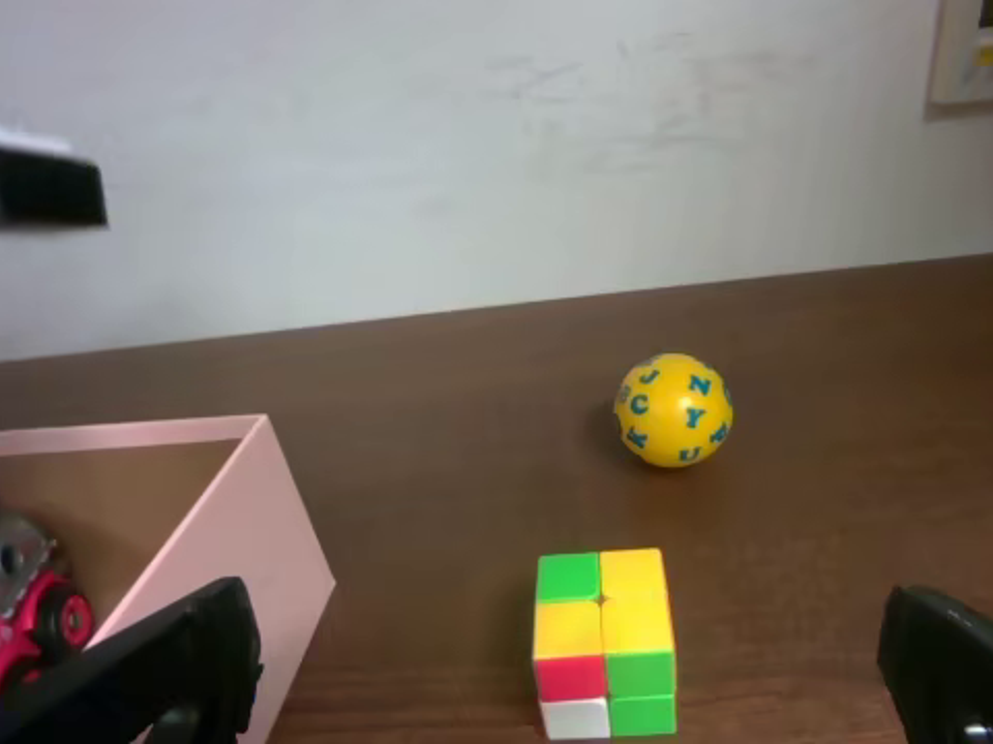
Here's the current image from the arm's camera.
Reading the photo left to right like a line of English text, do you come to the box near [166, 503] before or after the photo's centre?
before
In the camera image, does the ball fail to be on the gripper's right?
no
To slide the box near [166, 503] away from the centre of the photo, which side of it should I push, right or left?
right
